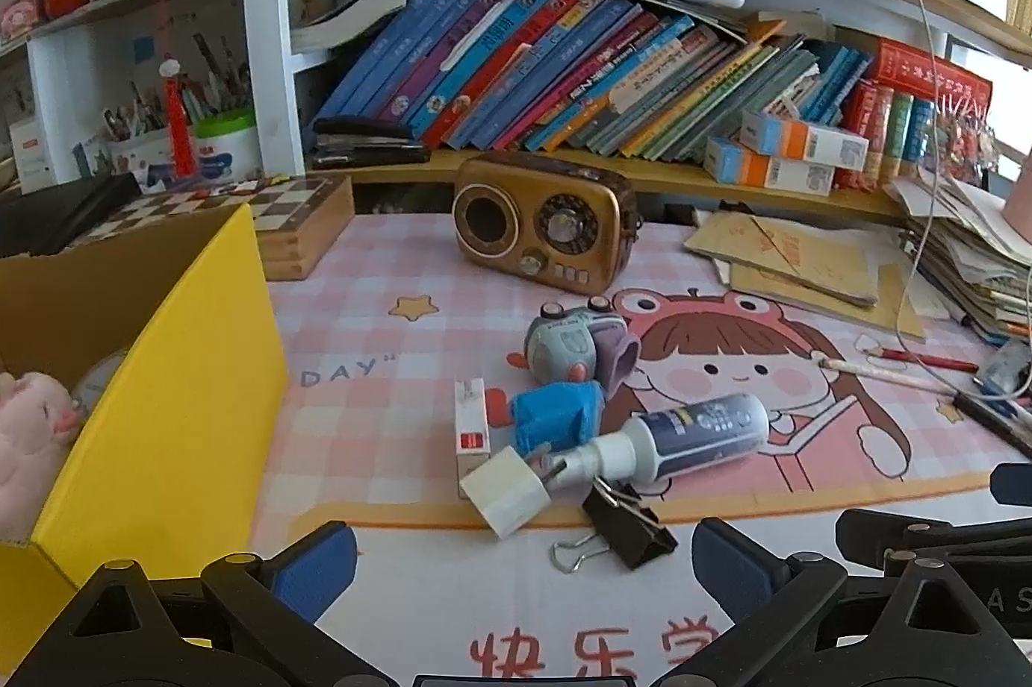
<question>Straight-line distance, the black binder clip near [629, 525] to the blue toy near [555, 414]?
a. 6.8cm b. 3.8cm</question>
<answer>a</answer>
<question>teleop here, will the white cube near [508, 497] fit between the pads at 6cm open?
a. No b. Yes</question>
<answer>b</answer>
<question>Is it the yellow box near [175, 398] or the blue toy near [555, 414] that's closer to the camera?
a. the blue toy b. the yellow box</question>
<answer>b</answer>
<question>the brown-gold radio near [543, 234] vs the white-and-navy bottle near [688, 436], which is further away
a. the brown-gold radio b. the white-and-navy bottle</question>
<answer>a</answer>
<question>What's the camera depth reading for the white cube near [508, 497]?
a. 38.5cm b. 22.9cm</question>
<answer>b</answer>
